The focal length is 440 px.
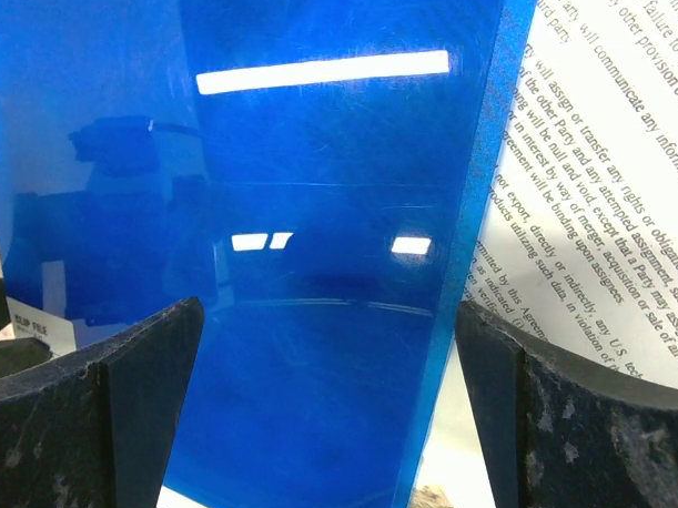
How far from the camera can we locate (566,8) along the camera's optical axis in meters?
0.11

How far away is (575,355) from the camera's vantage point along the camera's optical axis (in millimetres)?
94

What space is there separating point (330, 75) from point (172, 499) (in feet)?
0.92

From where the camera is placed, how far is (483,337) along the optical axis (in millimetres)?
119

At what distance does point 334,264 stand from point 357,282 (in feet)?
0.04

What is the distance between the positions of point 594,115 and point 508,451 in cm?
9.0

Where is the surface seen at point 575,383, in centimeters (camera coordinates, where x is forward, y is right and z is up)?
(7.6, 4.2, -2.3)

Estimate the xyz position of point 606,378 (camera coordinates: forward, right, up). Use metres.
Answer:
(0.080, 0.050, -0.023)

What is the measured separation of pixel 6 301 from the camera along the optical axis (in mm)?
259

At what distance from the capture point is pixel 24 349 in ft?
0.60

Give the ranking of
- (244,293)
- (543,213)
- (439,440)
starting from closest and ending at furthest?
(543,213) < (439,440) < (244,293)

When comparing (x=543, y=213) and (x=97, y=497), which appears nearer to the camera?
(x=97, y=497)

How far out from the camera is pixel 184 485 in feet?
0.87

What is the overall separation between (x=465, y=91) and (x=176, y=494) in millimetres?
287

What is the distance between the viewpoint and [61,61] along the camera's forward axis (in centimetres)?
19.8

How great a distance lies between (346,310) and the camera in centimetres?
17.0

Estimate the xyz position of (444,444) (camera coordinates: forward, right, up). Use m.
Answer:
(0.170, 0.042, -0.075)

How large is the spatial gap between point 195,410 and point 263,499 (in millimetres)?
62

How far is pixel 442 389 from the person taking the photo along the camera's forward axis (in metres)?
0.16

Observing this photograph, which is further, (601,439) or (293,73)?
(293,73)

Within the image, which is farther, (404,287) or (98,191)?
(98,191)

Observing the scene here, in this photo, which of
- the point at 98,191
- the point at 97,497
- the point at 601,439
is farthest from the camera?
the point at 98,191

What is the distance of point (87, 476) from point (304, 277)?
0.10 meters
